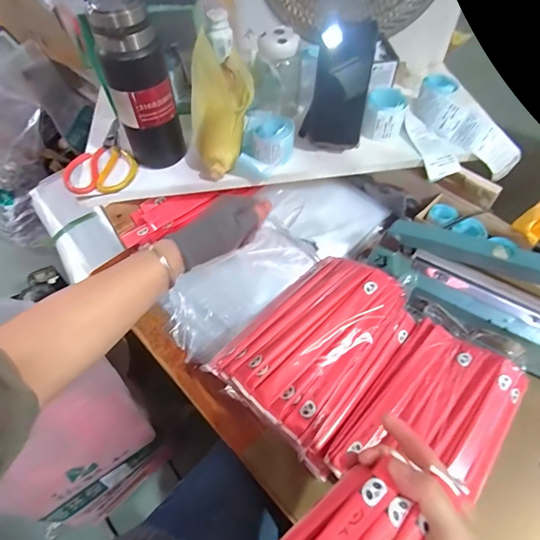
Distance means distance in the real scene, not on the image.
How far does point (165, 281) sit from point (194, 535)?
294 mm

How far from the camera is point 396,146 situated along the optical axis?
59.9 centimetres

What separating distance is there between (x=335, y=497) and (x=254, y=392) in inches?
6.18

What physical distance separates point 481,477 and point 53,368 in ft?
1.489

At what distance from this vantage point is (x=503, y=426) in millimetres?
428

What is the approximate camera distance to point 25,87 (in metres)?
1.023

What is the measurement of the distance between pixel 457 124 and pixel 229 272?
0.434 meters

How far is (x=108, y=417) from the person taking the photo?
0.636 meters

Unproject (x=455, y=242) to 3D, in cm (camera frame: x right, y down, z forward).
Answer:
(23.8, -3.5, 47.2)

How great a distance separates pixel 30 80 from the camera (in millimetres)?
1143

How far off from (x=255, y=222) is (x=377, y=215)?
0.259 m

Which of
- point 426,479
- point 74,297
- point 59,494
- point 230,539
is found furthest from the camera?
point 59,494

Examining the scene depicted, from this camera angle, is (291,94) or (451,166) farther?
(291,94)

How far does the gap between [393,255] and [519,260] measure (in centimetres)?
14.9

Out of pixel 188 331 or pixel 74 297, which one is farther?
pixel 188 331

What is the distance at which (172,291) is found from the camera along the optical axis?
0.576m

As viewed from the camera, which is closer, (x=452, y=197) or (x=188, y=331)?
(x=188, y=331)

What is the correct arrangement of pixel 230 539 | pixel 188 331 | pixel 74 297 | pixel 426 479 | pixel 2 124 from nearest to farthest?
pixel 426 479 < pixel 74 297 < pixel 230 539 < pixel 188 331 < pixel 2 124

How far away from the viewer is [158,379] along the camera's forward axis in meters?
0.899

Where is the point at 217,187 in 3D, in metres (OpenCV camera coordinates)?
(-0.081, -0.127, 0.565)

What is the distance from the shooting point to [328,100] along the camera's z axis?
57.8cm

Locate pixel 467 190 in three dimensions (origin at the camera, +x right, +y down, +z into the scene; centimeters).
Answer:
(31.1, -12.6, 57.9)

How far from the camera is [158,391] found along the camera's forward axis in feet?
2.894
